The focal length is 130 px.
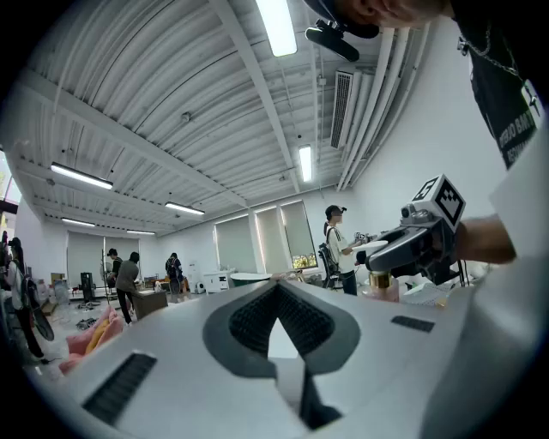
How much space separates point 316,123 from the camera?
1.43 m

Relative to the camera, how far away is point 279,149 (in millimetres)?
2169

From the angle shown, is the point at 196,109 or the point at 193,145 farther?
the point at 193,145

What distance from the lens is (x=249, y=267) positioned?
409.4cm

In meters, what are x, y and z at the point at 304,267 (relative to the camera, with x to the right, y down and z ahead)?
(0.918, 1.523, 3.827)

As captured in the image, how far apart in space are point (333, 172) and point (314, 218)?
1436mm

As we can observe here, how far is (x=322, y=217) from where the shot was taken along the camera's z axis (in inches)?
148.60

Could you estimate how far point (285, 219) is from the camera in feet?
13.72

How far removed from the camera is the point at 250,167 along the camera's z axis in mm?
2551

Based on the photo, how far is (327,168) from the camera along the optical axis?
9.906 ft

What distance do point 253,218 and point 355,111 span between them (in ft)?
12.47

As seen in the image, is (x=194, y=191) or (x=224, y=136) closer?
(x=224, y=136)

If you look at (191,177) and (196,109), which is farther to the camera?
(191,177)

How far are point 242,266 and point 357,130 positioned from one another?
15.005ft

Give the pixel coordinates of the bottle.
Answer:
(383, 284)

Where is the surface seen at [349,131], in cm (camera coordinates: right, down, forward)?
(116.1, -136.0, 161.1)

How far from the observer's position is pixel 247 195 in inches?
150.04

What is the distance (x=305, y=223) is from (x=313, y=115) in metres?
2.98
